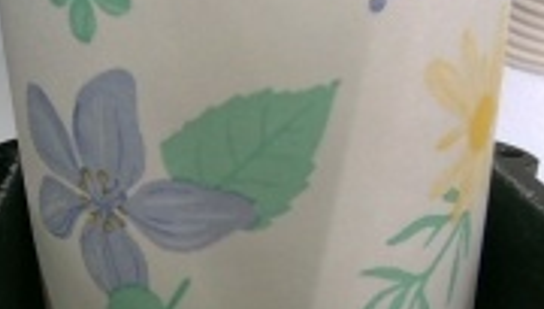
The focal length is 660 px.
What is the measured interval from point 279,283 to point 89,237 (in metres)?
0.023

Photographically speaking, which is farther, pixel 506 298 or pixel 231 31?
pixel 506 298

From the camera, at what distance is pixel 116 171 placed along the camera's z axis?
0.230ft

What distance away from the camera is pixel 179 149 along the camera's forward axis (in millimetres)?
67

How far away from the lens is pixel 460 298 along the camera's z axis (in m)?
0.088

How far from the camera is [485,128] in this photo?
0.265 ft

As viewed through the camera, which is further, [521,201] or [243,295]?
[521,201]

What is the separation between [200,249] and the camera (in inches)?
2.79

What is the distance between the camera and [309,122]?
0.220 ft

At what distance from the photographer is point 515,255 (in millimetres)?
95

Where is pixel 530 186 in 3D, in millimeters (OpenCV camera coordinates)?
(36, 5, 96)

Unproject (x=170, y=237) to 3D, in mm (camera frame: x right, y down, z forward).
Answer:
(-11, 9, 71)

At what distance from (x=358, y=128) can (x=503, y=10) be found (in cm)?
2.3

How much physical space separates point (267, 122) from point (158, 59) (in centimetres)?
1.2

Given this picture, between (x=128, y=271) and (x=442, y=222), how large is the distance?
0.037 meters

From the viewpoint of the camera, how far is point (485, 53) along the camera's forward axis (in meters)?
0.076

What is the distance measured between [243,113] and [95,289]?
0.097ft

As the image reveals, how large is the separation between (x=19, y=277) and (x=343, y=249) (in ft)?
0.151

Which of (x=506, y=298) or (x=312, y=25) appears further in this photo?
(x=506, y=298)

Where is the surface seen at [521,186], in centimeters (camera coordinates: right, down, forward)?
(3.4, 0.5, 9.6)

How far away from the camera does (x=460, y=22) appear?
2.80 inches
